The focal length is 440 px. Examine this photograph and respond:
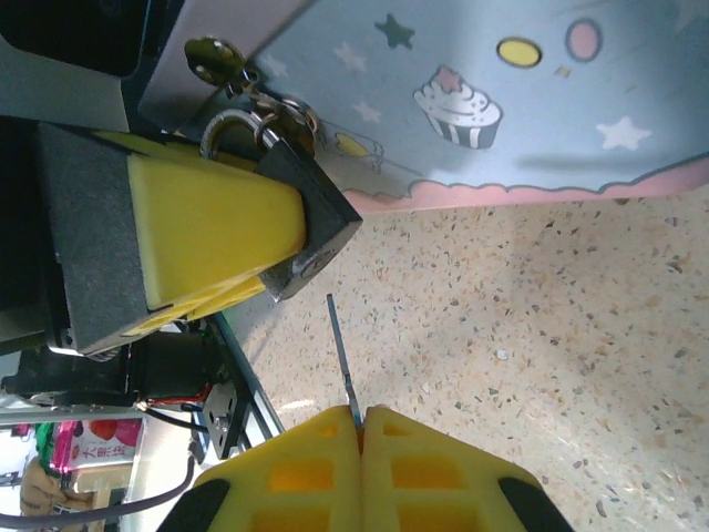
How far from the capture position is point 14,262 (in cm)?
11.9

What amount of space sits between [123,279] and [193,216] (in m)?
0.023

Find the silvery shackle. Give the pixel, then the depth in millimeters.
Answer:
(222, 128), 116 millimeters

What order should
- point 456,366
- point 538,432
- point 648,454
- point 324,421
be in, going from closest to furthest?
point 324,421, point 648,454, point 538,432, point 456,366

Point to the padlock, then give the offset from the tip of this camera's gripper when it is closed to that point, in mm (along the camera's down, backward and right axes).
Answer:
(314,227), offset (-45, -11, -11)

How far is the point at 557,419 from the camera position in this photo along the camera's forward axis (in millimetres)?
132

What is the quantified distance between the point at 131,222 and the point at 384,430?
70mm

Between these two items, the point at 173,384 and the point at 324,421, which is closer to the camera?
the point at 324,421

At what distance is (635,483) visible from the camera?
0.112 meters

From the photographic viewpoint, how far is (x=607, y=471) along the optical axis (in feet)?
0.386

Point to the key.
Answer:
(341,357)

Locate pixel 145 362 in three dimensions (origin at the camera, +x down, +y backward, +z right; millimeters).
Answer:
(79, -370, -181)

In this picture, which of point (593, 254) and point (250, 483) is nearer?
point (250, 483)

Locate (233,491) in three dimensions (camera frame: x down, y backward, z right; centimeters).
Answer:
(3.1, -6.1, -1.7)

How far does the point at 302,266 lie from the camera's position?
0.107 meters

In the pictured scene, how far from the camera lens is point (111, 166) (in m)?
0.096

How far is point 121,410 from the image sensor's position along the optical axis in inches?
14.55

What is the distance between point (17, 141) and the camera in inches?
4.47

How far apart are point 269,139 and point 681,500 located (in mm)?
133

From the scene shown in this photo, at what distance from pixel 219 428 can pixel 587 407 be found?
12.03 inches
